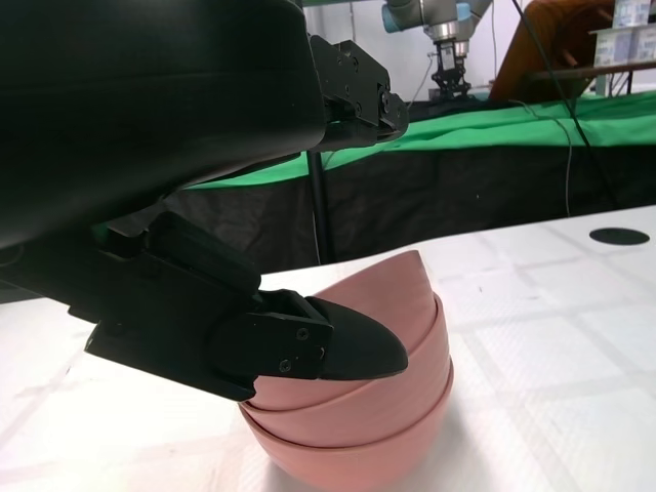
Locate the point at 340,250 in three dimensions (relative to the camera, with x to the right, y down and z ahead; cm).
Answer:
(1.4, 0.9, 76.8)

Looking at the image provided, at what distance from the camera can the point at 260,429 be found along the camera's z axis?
0.601 ft

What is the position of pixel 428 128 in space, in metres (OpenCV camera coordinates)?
(0.184, -0.226, 0.780)

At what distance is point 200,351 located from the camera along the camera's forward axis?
0.286ft

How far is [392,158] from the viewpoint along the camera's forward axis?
2.373ft

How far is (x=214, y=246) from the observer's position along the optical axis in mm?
92

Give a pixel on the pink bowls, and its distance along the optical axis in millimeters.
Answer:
(359, 411), 167 millimeters

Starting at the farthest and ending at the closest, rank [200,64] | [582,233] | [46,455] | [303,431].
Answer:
[582,233]
[46,455]
[303,431]
[200,64]

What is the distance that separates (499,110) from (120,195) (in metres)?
0.945

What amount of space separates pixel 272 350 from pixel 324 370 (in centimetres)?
1.5

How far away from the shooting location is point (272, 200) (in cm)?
72.4

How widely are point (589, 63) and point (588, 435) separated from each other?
83.9 cm

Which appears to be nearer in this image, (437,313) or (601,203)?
(437,313)

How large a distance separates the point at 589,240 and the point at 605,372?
253 millimetres

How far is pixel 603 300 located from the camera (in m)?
0.354

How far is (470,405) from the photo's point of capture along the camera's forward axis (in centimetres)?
26.3

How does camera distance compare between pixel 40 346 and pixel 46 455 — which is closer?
pixel 46 455

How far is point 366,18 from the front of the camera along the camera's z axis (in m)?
1.647
